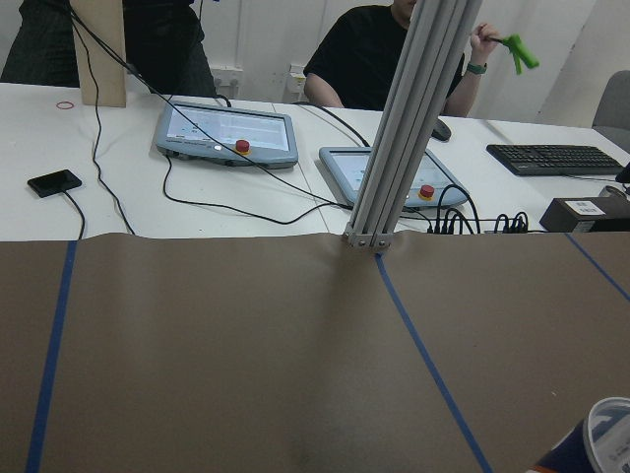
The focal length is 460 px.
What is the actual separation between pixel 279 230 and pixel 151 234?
22.1cm

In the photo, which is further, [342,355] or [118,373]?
[342,355]

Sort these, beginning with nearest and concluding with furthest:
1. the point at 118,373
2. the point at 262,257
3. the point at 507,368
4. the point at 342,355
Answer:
1. the point at 118,373
2. the point at 342,355
3. the point at 507,368
4. the point at 262,257

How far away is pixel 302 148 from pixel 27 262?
0.685m

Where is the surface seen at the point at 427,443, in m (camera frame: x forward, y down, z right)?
(0.456, 0.205, 0.113)

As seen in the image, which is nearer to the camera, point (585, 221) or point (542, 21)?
point (585, 221)

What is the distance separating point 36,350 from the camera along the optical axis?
45.0cm

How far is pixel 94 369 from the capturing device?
44.8 centimetres

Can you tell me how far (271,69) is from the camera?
243.1 cm

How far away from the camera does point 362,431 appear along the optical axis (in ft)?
1.488

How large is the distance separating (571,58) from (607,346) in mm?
1981

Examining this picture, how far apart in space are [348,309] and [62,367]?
31.9 cm

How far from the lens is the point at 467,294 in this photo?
2.110 feet

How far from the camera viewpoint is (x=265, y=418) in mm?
443

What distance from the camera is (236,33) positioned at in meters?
2.274

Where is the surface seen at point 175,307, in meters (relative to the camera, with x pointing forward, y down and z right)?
(0.524, 0.080, -0.160)

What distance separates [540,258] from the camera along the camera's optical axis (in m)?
0.750

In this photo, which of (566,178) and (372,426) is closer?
(372,426)

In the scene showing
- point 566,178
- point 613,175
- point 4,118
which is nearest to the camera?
point 4,118

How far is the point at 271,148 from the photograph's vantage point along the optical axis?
1006mm

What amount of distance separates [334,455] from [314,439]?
24 millimetres

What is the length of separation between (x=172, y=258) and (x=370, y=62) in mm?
1242

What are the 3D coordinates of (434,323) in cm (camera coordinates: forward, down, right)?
(58.7, 10.9, 15.4)
